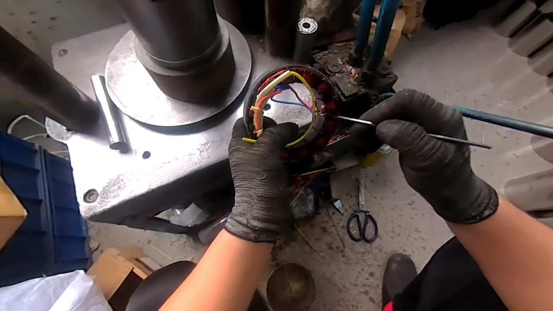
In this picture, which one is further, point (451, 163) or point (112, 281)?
point (112, 281)

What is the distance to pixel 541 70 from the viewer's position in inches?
39.99

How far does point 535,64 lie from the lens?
1.028 m

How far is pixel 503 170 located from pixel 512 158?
0.091 meters

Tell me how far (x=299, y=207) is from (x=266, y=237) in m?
0.515

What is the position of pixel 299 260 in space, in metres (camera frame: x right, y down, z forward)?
(0.075, 0.337, 0.754)

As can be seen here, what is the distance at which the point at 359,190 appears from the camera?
0.825 meters

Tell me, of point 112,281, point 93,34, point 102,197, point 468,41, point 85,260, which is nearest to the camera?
point 102,197

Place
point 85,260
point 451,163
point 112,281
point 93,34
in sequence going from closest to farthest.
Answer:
point 451,163 < point 93,34 < point 112,281 < point 85,260

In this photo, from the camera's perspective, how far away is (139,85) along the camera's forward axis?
42.1cm

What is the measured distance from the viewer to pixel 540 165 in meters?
0.878

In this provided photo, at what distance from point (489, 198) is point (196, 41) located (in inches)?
15.77

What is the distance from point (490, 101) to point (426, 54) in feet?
1.297

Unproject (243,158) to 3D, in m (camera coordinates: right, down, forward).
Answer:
(-0.036, 0.004, 0.256)

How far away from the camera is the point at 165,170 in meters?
0.388

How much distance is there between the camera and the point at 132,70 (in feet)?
1.417

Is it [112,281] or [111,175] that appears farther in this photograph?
[112,281]

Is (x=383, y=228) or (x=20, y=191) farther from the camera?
(x=383, y=228)

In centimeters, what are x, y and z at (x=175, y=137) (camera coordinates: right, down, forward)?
(-17.9, -3.2, 41.3)

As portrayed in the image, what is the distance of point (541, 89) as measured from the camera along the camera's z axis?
1.012m

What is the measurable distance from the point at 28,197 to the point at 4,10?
0.565 metres

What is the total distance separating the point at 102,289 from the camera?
56.7 centimetres

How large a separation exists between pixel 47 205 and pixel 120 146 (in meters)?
0.489
